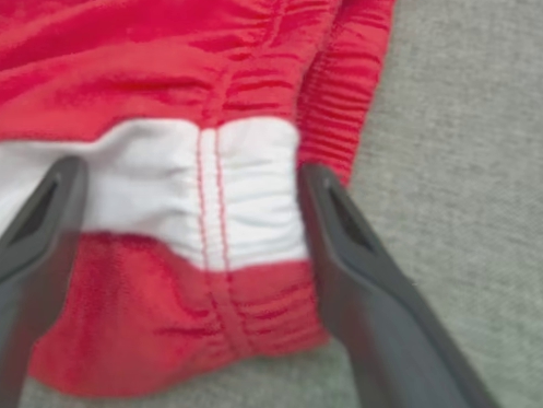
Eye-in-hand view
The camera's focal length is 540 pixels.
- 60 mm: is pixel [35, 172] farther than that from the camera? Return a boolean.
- true
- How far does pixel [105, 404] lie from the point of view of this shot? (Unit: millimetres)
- Close to 97 mm.
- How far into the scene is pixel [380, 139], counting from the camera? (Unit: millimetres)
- 125 mm.
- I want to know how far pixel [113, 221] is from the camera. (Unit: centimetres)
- The depth is 9.8 cm.
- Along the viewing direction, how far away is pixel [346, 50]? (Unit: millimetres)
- I'd estimate 131 mm.
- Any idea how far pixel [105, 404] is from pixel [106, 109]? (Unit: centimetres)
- Best guess: 5.5 cm.
